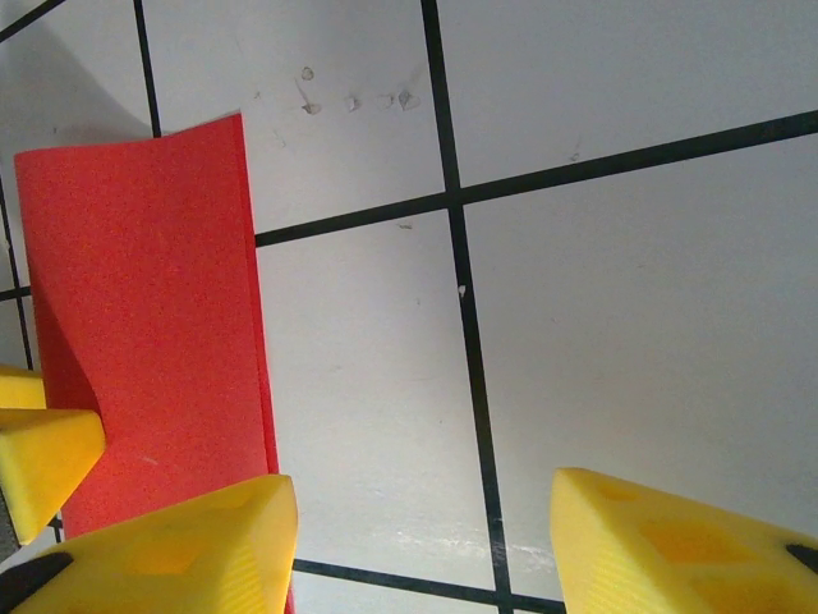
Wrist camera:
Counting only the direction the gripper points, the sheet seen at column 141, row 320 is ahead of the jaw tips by 9 cm.
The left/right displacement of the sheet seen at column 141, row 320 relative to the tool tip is 10 cm left.
